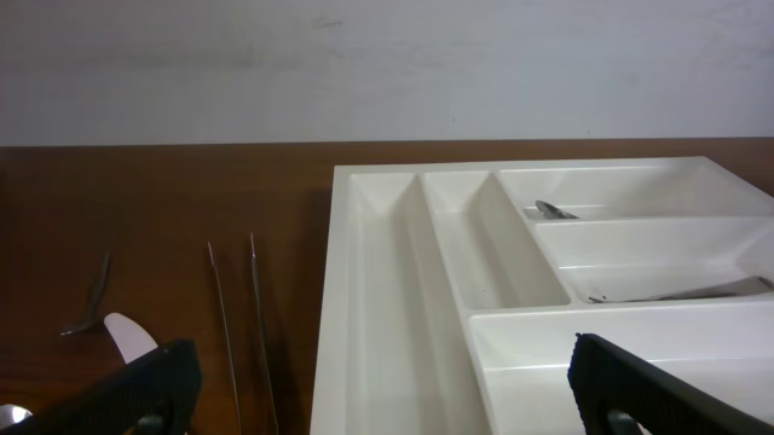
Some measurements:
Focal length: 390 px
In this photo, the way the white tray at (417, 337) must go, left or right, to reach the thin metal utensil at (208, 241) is left.
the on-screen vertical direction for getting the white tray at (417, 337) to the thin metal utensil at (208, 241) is up
